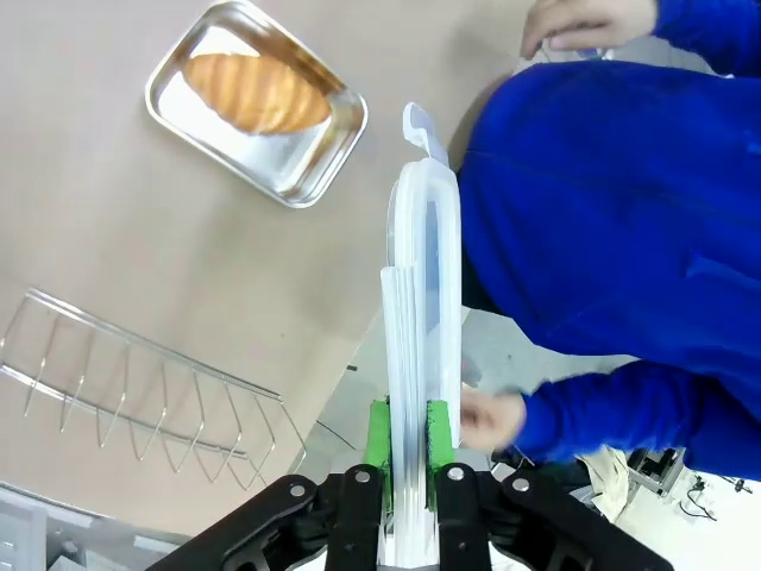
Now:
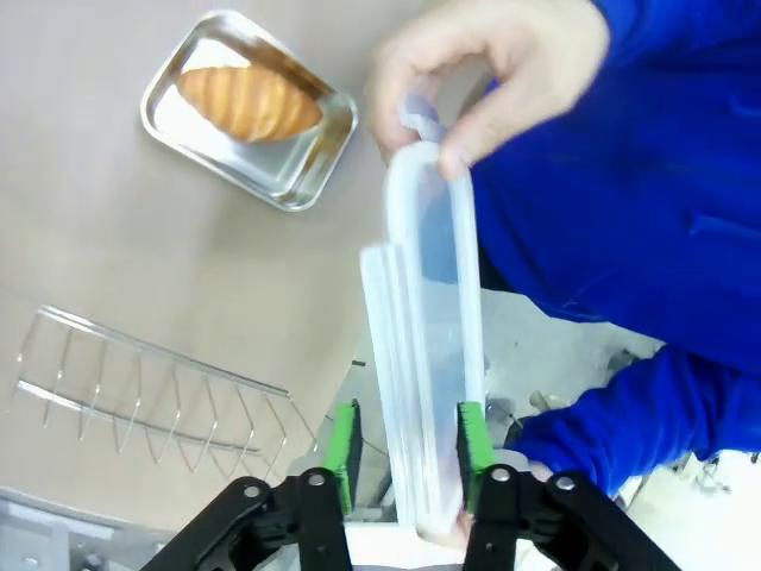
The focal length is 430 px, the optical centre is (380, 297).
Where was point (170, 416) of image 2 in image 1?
[156, 413]
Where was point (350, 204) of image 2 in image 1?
[354, 204]
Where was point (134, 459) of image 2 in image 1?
[117, 455]
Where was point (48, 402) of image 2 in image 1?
[30, 389]
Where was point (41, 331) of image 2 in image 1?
[27, 315]
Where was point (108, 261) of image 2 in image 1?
[102, 247]
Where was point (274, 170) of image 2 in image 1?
[279, 165]
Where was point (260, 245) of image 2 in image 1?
[260, 241]
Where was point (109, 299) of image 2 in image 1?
[100, 287]
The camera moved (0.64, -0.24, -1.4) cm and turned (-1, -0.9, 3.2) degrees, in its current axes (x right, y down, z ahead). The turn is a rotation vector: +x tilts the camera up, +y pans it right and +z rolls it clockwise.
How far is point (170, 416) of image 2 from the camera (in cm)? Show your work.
In image 1: (156, 413)
Lens distortion: too large to triangulate
Depth ≈ 42.2 cm
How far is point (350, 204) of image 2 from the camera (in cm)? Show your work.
In image 1: (354, 204)
Lens distortion: small
Corrected for the turn = (354, 204) rotated by (1, 0.9, -3.2) degrees = (355, 198)
Shift in y = 198 − 204 = -6 px, too small to triangulate
Depth ≈ 47.8 cm
